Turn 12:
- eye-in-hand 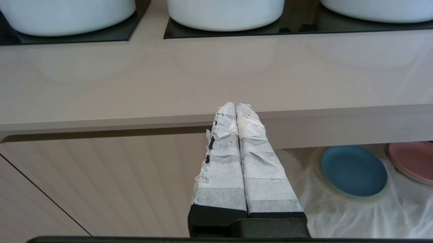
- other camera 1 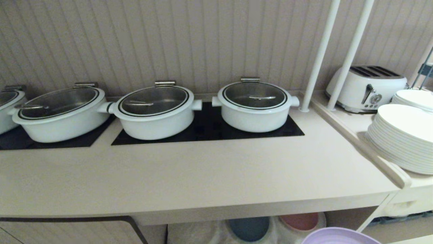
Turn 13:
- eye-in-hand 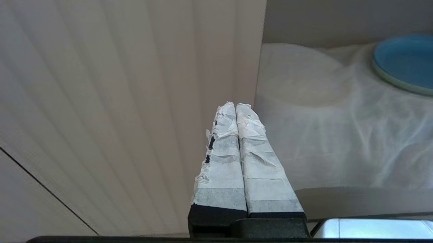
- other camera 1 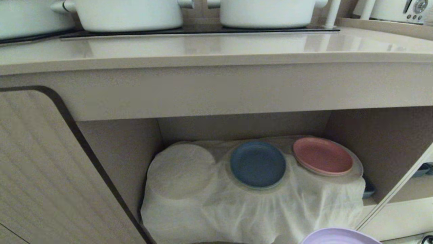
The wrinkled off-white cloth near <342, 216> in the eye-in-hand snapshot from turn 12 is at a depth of 660mm.
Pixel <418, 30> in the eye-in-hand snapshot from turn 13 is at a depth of 607mm.
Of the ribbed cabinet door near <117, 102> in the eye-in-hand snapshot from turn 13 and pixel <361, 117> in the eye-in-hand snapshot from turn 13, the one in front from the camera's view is the ribbed cabinet door near <117, 102> in the eye-in-hand snapshot from turn 13.
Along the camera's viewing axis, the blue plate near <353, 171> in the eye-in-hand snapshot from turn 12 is 725mm out.
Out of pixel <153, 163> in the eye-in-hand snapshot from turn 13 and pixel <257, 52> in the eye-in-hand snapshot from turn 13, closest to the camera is pixel <257, 52> in the eye-in-hand snapshot from turn 13.
